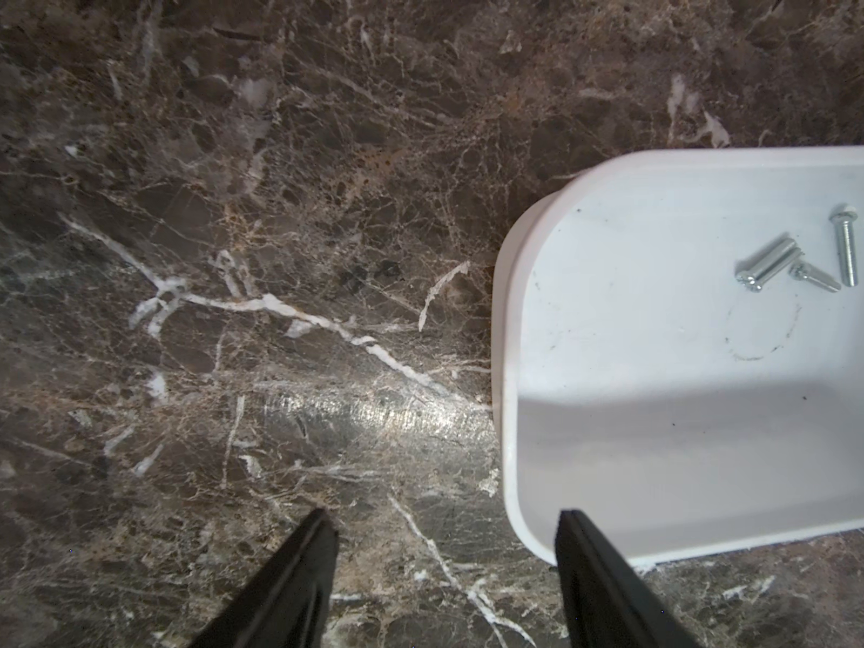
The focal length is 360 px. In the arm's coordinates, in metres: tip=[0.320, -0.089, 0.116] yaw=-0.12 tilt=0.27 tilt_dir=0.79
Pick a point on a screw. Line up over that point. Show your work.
Screw: pixel (845, 217)
Spot straight below the gripper: (414, 375)
Offset right in the picture ≈ 0.235 m
Offset up in the picture ≈ 0.075 m
Picture right, in the arm's axes = (cos(yaw), sin(yaw)) = (cos(-0.12), sin(-0.12)) = (0.993, -0.120)
Picture up, in the arm's axes = (-sin(yaw), cos(yaw)) = (0.120, 0.993)
Move = offset right · picture right + offset up · picture up = 0.235 · (0.993, -0.120) + 0.075 · (0.120, 0.993) = (0.242, 0.046) m
Target = tip + move = (0.320, -0.089) + (0.242, 0.046) = (0.562, -0.043) m
Distance to move = √(0.242² + 0.046²) = 0.246 m
Already lined up (within 0.02 m)? 0.246 ≥ 0.02, so no
